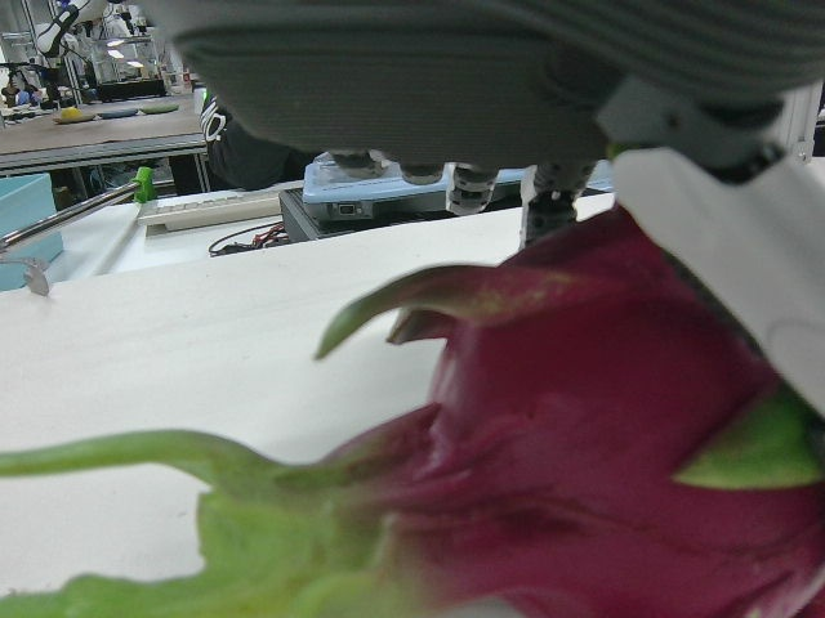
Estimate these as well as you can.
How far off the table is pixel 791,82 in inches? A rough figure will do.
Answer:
5
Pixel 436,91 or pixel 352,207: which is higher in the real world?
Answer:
pixel 436,91
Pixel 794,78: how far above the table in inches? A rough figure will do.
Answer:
5
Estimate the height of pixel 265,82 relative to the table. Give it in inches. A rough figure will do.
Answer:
5
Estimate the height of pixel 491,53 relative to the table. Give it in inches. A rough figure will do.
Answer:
6
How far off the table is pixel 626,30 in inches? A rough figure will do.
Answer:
6
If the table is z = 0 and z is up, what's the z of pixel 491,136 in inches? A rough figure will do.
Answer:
5
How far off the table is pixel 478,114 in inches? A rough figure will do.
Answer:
5
